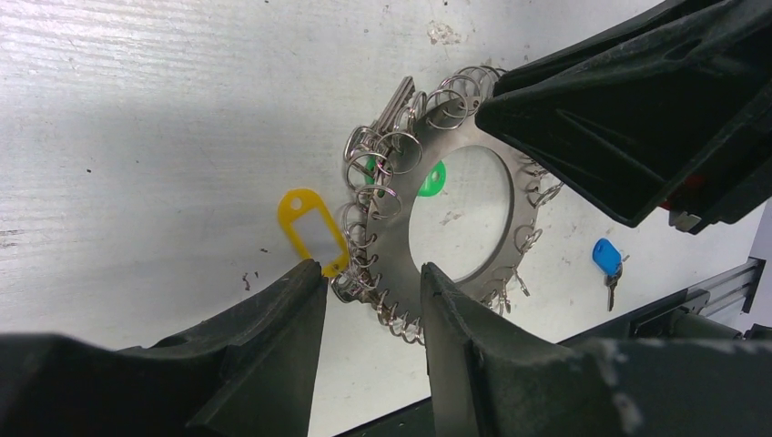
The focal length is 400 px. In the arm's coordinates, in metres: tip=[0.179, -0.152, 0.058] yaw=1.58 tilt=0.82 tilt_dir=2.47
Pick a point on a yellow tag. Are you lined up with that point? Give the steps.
Yellow tag: at (301, 200)
Going straight down, the gripper lands at: (315, 233)
Offset right in the picture: about -0.006 m
Offset up in the picture: about 0.017 m
Picture right, in the arm's axes = (cos(yaw), sin(yaw)) = (cos(1.58), sin(1.58)) = (-0.009, 1.000)
Picture up, in the arm's axes = (-sin(yaw), cos(yaw)) = (-1.000, -0.009)
Move = offset right * picture right + offset up * picture up = -0.006 * (-0.009, 1.000) + 0.017 * (-1.000, -0.009) = (-0.017, -0.006) m
Goal = tip + move = (0.179, -0.152) + (-0.017, -0.006) = (0.162, -0.158) m
Distance to move = sqrt((-0.017)^2 + (-0.006)^2) = 0.018 m
Lined up (within 0.02 m)? 0.018 < 0.02, so yes
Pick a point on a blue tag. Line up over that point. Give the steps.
Blue tag: at (606, 257)
Going straight down, the gripper lands at: (315, 233)
Offset right in the picture: about 0.270 m
Offset up in the picture: about -0.066 m
Picture right, in the arm's axes = (cos(yaw), sin(yaw)) = (cos(1.58), sin(1.58)) = (-0.009, 1.000)
Picture up, in the arm's axes = (-sin(yaw), cos(yaw)) = (-1.000, -0.009)
Move = offset right * picture right + offset up * picture up = 0.270 * (-0.009, 1.000) + (-0.066) * (-1.000, -0.009) = (0.064, 0.271) m
Goal = tip + move = (0.179, -0.152) + (0.064, 0.271) = (0.243, 0.119) m
Distance to move = sqrt(0.064^2 + 0.271^2) = 0.278 m
Lined up to begin with (within 0.02 m)? 0.278 >= 0.02, so no
